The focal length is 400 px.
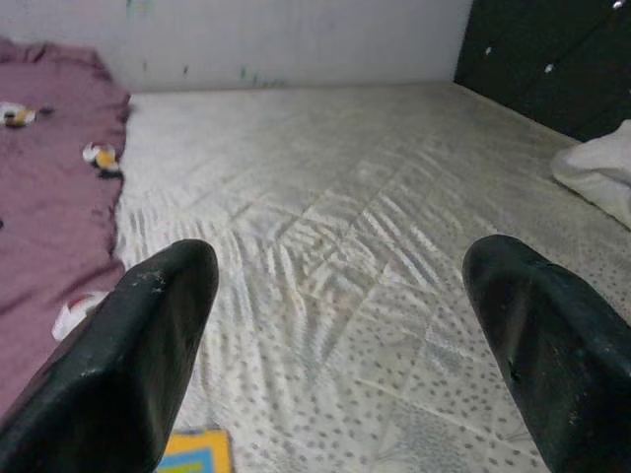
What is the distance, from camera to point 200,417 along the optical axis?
1.368 feet

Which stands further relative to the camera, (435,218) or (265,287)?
(435,218)

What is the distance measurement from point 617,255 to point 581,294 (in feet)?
2.64

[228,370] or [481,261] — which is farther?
[228,370]

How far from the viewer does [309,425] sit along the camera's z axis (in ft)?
1.37

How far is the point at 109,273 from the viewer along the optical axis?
0.55 m

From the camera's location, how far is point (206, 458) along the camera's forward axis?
37.5cm

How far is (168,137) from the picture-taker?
0.96 m

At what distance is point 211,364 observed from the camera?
1.537 feet

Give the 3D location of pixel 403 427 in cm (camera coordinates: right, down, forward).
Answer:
(9.0, 20.0, 42.1)

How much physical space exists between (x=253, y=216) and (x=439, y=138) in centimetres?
62.3

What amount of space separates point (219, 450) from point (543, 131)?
123.1cm

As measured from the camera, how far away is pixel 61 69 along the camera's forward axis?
1020mm

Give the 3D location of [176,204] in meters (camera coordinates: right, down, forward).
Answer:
(-0.259, -0.061, 0.733)

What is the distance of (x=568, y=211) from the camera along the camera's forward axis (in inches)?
32.40

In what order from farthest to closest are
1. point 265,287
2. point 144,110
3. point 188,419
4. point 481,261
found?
point 144,110 → point 265,287 → point 188,419 → point 481,261

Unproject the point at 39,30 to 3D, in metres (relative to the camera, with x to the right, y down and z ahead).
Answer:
(-0.734, -0.550, 1.054)

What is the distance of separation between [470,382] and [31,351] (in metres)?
0.50

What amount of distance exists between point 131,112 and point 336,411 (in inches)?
38.40

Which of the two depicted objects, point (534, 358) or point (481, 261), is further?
point (481, 261)

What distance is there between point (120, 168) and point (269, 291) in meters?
0.47

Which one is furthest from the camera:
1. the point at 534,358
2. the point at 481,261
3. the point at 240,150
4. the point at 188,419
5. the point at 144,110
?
the point at 144,110

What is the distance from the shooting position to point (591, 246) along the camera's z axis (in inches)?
28.50
